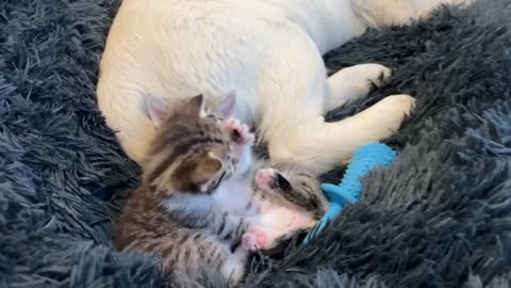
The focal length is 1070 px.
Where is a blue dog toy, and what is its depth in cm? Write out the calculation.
Pixel: (352, 180)
Edge pixels: (303, 243), (383, 144)
Span in the image = √((383 − 303)² + (243 − 144)²) = 127 px
Actual span ≈ 11.5 cm
Distance = focal length × actual span / span in the image = 1070 × 11.5 / 127 = 96.9 cm
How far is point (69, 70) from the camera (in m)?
1.072
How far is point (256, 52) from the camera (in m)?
1.050
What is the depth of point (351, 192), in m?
0.941
